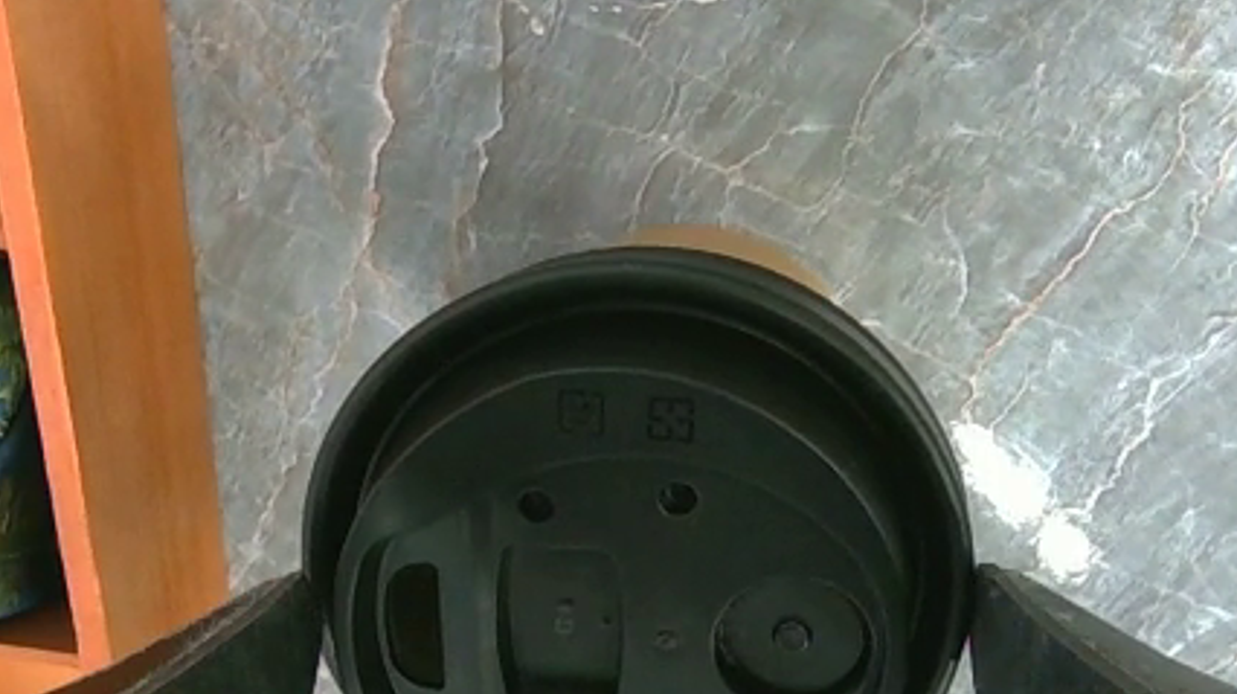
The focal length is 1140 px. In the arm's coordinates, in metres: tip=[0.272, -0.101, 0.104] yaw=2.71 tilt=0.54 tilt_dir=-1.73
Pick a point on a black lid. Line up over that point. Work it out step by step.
Black lid: at (640, 535)
Where the gripper would land: (639, 602)
Offset right in the picture ≈ 0.003 m
Offset up in the picture ≈ 0.016 m
Picture right, in the arm's axes = (cos(yaw), sin(yaw)) = (cos(2.71), sin(2.71)) = (-0.908, 0.418)
Picture up, in the arm's axes = (-sin(yaw), cos(yaw)) = (-0.418, -0.908)
Move = offset right × picture right + offset up × picture up = 0.003 × (-0.908, 0.418) + 0.016 × (-0.418, -0.908) = (-0.009, -0.013) m
Target = tip + move = (0.272, -0.101) + (-0.009, -0.013) = (0.263, -0.114) m
Distance to move = √((-0.009)² + (-0.013)²) = 0.016 m
Lined up to begin with (within 0.02 m)? 0.016 < 0.02, so yes
